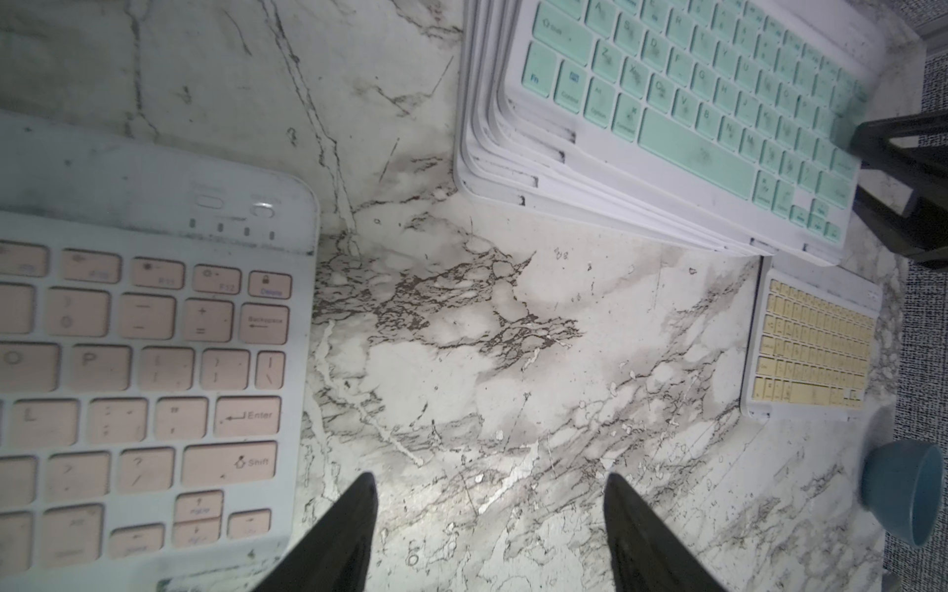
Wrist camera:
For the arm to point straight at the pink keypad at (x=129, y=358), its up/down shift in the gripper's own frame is 2 cm up.
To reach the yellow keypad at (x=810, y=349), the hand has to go right.
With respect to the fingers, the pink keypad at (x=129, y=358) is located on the left.
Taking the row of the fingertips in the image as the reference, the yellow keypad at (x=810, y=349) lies above it.
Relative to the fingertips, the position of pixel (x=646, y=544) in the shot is lower.
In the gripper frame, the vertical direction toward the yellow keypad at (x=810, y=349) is down.
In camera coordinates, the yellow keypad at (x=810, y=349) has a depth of 33 cm.
